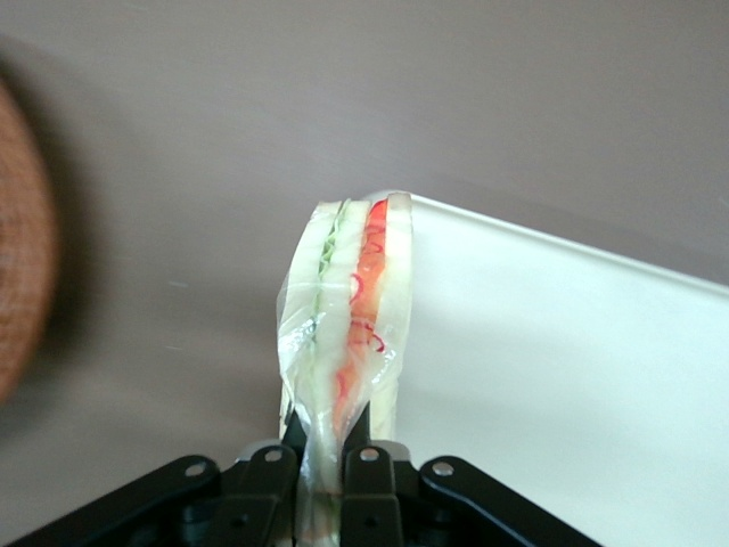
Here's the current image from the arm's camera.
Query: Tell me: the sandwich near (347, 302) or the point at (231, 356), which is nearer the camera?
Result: The sandwich near (347, 302) is closest.
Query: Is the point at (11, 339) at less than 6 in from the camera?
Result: no
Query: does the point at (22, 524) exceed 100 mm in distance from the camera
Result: yes
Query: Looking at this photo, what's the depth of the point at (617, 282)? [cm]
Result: About 29.9 cm.
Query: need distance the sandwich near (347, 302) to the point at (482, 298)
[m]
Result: I'd say 0.166 m.
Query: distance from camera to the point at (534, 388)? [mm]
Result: 304 mm or so.
